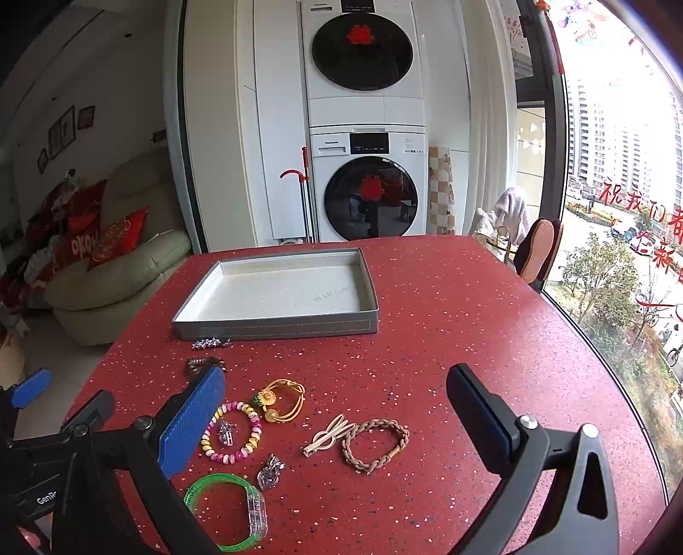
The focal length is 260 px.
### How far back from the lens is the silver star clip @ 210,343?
roughly 327 millimeters

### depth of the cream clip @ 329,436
roughly 215 millimeters

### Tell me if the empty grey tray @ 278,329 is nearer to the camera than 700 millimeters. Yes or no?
yes

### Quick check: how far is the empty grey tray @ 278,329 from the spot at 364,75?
roughly 1283 millimeters

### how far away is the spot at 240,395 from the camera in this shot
roughly 262 millimeters

